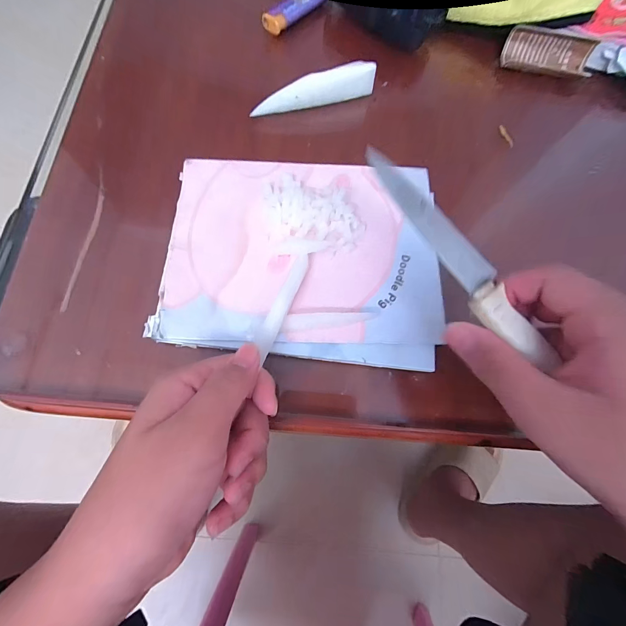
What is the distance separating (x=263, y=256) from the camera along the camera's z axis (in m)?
0.23

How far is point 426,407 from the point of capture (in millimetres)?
233

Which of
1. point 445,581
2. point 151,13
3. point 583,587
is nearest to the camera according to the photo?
point 583,587

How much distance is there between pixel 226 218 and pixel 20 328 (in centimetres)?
16.1

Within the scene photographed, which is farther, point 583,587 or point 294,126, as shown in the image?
point 294,126

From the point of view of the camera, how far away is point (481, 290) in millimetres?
162

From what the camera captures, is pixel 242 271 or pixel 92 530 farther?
pixel 242 271

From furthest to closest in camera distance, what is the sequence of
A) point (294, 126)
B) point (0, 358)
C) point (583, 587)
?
point (294, 126)
point (0, 358)
point (583, 587)

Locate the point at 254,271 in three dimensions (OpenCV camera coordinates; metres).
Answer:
(-0.041, -0.029, 0.224)

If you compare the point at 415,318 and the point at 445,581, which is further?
the point at 445,581

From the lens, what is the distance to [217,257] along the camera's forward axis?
0.22 m

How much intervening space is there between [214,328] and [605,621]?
241 mm

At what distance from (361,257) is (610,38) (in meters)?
0.33

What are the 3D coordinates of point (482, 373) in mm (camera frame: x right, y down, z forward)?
(82, 29, 156)

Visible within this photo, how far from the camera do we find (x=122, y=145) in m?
0.27

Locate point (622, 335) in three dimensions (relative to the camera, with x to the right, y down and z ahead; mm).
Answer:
(126, 9, 131)

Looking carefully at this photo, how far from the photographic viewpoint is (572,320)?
0.484 feet

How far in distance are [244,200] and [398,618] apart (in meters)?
0.81

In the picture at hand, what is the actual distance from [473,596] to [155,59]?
89.2 centimetres

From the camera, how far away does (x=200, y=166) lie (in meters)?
0.24

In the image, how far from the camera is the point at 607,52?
0.30m

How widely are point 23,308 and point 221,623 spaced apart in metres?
0.49

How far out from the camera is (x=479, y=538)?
0.56 meters
